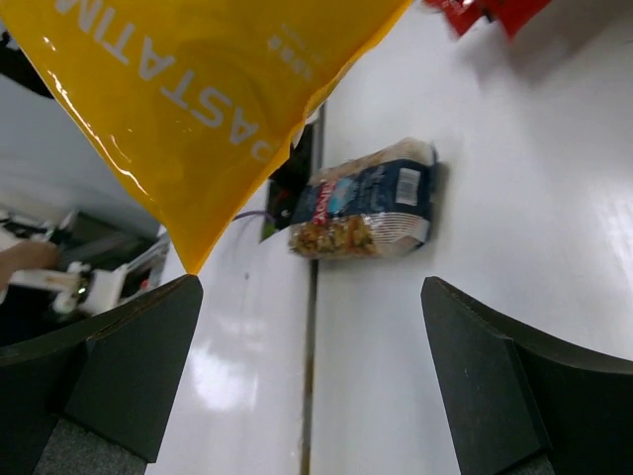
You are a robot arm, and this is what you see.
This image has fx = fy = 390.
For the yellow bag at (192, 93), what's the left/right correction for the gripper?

Left by 5.0 centimeters

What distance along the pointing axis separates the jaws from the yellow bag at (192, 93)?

6.6 centimeters

